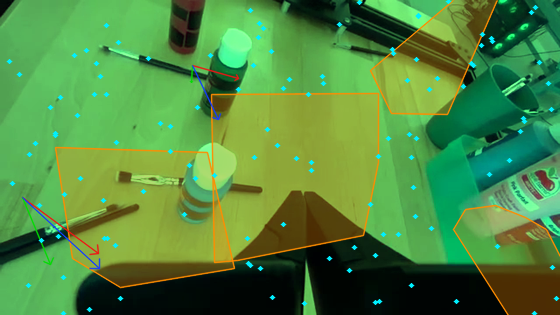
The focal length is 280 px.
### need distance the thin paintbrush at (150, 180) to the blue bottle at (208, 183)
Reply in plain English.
The distance separating the thin paintbrush at (150, 180) and the blue bottle at (208, 183) is roughly 104 millimeters.

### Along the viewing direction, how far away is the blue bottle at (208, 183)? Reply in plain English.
The depth of the blue bottle at (208, 183) is 186 millimeters.

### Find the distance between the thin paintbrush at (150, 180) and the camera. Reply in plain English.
By my estimate, the thin paintbrush at (150, 180) is 260 millimeters from the camera.

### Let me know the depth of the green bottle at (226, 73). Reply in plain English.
In camera coordinates, the green bottle at (226, 73) has a depth of 261 millimeters.

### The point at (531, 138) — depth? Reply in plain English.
The distance from the camera to the point at (531, 138) is 306 millimeters.

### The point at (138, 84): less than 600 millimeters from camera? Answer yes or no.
Yes

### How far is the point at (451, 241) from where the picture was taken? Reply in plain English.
In camera coordinates, the point at (451, 241) has a depth of 353 millimeters.

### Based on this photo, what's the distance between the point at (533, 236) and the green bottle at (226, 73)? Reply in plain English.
As the crow flies, the point at (533, 236) to the green bottle at (226, 73) is 433 millimeters.

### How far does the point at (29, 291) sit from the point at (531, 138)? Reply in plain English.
As the crow flies, the point at (531, 138) to the point at (29, 291) is 475 millimeters.

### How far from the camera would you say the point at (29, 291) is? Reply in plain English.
In camera coordinates, the point at (29, 291) has a depth of 196 millimeters.

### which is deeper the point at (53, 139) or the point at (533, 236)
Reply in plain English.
Looking at the point at (53, 139) and the point at (533, 236), the one further back is the point at (533, 236).

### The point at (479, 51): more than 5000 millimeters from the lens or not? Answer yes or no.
No

